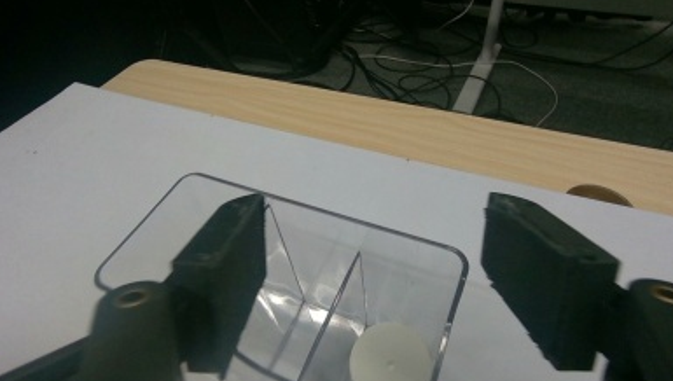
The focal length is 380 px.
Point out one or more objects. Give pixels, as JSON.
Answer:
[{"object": "white round disc", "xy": [388, 362]}]

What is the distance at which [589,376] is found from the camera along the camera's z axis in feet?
0.617

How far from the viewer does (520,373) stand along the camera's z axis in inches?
7.58

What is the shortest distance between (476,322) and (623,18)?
1.842 metres

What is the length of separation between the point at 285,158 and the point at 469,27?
1551 millimetres

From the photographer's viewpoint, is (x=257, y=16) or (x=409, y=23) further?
(x=409, y=23)

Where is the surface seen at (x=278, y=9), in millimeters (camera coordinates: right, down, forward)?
(-188, -592, 1253)

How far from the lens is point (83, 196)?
0.315 meters

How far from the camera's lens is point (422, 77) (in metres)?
1.380

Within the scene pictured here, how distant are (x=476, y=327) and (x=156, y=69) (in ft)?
1.544

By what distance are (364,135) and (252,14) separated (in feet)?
3.596

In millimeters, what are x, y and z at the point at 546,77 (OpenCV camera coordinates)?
(731, -393, 1312)

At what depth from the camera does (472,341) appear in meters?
0.206

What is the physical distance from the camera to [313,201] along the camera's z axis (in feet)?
0.938

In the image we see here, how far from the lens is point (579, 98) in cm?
122.1

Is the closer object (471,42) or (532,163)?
(532,163)

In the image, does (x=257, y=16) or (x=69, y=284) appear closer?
(x=69, y=284)

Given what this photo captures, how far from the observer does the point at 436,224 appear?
26.0 cm
